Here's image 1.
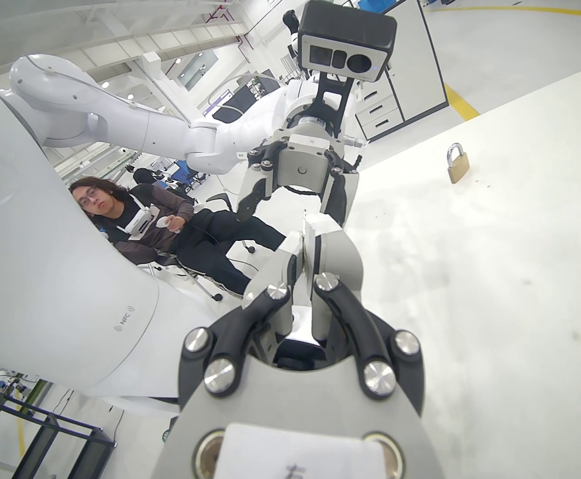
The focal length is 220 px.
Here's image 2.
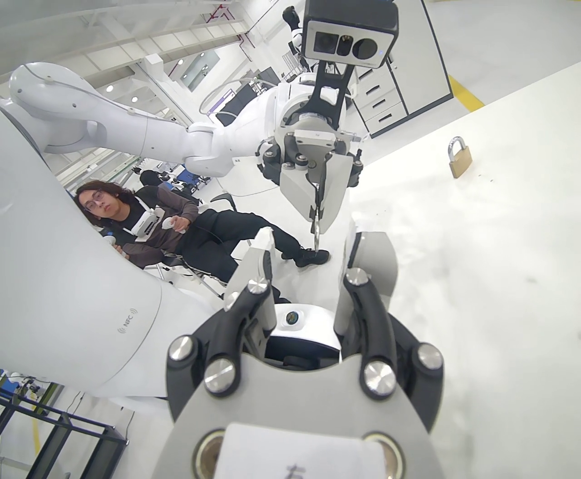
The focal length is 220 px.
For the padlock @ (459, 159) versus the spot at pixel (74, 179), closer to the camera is the padlock @ (459, 159).
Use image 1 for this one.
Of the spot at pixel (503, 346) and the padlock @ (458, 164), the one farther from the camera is the padlock @ (458, 164).
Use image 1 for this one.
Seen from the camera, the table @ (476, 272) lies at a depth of 263 millimeters.
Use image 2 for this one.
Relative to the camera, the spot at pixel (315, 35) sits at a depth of 149 millimeters.
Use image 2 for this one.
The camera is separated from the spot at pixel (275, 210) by 2358 millimeters.
